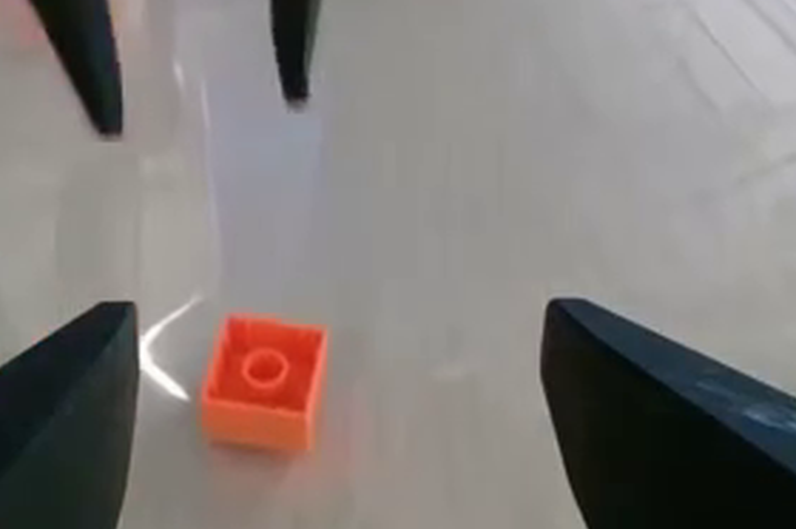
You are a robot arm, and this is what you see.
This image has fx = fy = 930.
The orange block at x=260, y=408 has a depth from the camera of 26.0 cm.
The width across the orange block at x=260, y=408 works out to 3.2 cm.
